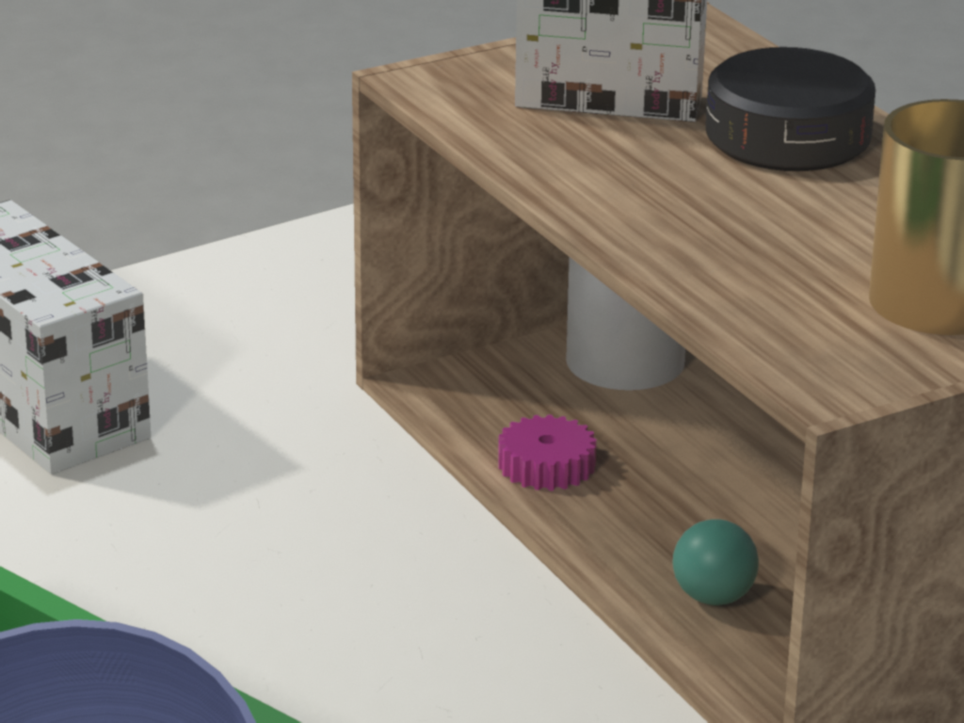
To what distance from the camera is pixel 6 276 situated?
152.4 cm

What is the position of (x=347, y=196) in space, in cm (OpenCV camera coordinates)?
(-18.2, -22.5, 382.5)

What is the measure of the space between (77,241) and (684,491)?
2302 mm

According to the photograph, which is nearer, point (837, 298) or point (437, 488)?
point (837, 298)

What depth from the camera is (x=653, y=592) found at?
1.415 metres

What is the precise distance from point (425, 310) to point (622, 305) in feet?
0.382

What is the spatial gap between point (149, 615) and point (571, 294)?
0.328 meters

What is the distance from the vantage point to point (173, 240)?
3.704 m

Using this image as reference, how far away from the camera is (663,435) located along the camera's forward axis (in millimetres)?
1550

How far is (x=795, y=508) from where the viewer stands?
1.485 metres

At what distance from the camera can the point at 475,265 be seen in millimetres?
1606

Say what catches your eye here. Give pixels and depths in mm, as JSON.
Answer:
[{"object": "can", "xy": [790, 108], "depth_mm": 1397}, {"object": "ball", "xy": [715, 562], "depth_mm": 1380}]

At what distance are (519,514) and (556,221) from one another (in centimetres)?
18.9

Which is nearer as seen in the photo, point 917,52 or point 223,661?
point 223,661

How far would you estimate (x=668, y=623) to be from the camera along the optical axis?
139.2cm

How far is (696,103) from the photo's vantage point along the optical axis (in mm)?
1460

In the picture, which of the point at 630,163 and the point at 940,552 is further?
the point at 630,163

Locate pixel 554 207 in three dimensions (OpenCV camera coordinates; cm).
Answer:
(3.6, -7.5, 137.5)
